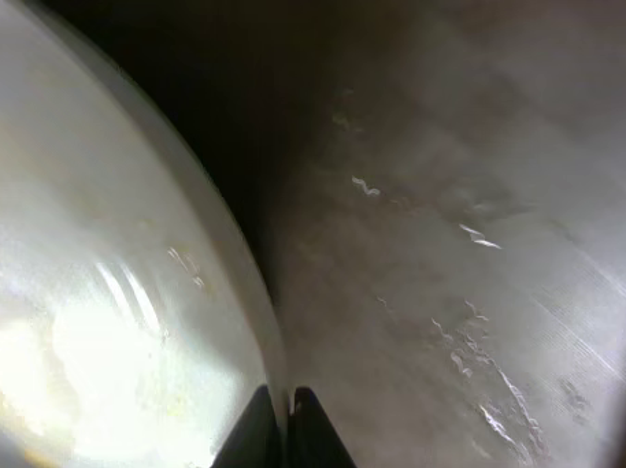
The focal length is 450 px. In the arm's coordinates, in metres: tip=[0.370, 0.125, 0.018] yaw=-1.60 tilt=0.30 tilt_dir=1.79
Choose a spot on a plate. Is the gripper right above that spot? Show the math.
Plate: at (28, 260)
Where the gripper would land: (309, 339)
Offset right in the image ≈ -0.074 m
Offset up in the image ≈ 0.016 m
Image right, in the arm's axes = (cos(yaw), sin(yaw)) = (cos(-1.60), sin(-1.60)) = (-0.029, -1.000)
Image up, in the arm's axes = (-sin(yaw), cos(yaw)) = (1.000, -0.029)
Move = offset right × image right + offset up × image up = -0.074 × (-0.029, -1.000) + 0.016 × (1.000, -0.029) = (0.018, 0.074) m
New position = tip + move = (0.370, 0.125) + (0.018, 0.074) = (0.388, 0.199) m
Distance to move = √(0.018² + 0.074²) = 0.076 m
Lined up (within 0.02 m)? 0.076 ≥ 0.02, so no
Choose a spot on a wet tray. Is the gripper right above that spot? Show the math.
Wet tray: at (493, 274)
Where the gripper would land: (309, 339)
Offset right in the image ≈ 0.038 m
Offset up in the image ≈ 0.027 m
Image right, in the arm's axes = (cos(yaw), sin(yaw)) = (cos(-1.60), sin(-1.60)) = (-0.029, -1.000)
Image up, in the arm's axes = (-sin(yaw), cos(yaw)) = (1.000, -0.029)
Move = offset right × image right + offset up × image up = 0.038 × (-0.029, -1.000) + 0.027 × (1.000, -0.029) = (0.026, -0.039) m
New position = tip + move = (0.370, 0.125) + (0.026, -0.039) = (0.396, 0.086) m
Distance to move = √(0.026² + (-0.039)²) = 0.047 m
Lined up (within 0.02 m)? 0.047 ≥ 0.02, so no
